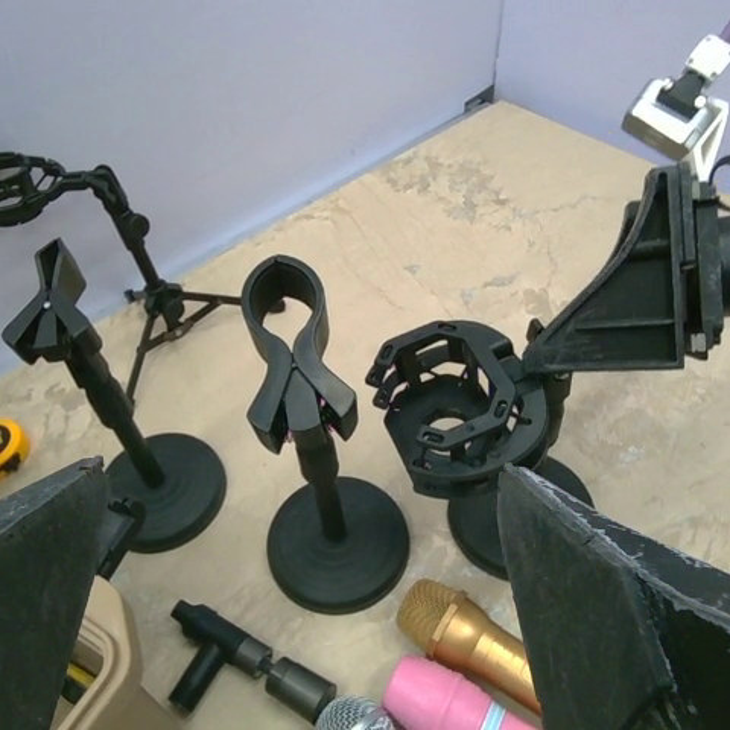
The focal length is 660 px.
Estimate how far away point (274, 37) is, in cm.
68.6
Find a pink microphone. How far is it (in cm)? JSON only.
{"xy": [434, 700], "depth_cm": 39.1}
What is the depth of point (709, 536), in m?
0.48
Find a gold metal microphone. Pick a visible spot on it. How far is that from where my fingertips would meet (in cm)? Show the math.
Where the fingertips would meet: at (303, 478), depth ~ 14.8 cm
Gold metal microphone: at (443, 619), depth ~ 41.5 cm
Ahead = object depth - fingertip depth = 41.5 - 14.8 = 26.7 cm
Right of the fingertips ~ 7.5 cm
Down from the fingertips ~ 13.4 cm
Total distance = sqrt(ahead**2 + right**2 + down**2) = sqrt(26.7**2 + 7.5**2 + 13.4**2) = 30.8 cm
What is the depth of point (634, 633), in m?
0.08
